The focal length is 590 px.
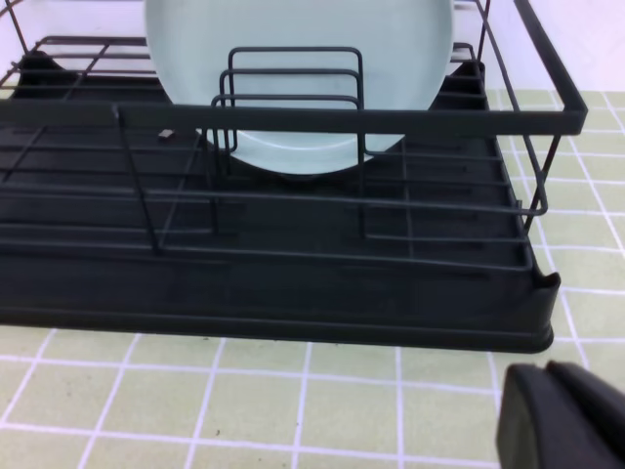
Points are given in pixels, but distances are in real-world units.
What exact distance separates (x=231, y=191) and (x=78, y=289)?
125 millimetres

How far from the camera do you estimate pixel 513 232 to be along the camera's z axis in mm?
387

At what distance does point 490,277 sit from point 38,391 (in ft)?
0.847

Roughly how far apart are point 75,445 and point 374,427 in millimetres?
142

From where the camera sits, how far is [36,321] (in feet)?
1.102

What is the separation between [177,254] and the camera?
0.370 metres

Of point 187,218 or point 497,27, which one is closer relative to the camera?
point 187,218

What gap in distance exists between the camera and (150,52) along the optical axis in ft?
1.257

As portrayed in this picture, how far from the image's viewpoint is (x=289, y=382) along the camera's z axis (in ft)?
1.009

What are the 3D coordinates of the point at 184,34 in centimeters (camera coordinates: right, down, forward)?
(-7.7, -14.2, 39.0)

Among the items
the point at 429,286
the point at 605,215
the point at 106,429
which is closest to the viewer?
the point at 106,429

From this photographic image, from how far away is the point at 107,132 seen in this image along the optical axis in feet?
1.550

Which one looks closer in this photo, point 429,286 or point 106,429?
point 106,429

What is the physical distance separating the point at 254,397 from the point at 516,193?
9.75 inches

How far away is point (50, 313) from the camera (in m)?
0.335

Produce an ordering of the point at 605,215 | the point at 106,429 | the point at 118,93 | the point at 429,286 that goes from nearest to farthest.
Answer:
the point at 106,429
the point at 429,286
the point at 605,215
the point at 118,93

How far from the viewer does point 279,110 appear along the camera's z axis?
26.3 cm

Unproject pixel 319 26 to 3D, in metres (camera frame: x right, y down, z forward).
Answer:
(0.012, -0.148, 0.393)

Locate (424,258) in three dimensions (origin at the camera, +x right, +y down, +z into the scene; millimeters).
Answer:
(76, 4, 369)

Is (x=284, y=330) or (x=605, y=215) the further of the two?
(x=605, y=215)

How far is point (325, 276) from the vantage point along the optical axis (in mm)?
357

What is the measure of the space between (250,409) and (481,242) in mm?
184

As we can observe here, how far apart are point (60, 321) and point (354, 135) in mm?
226
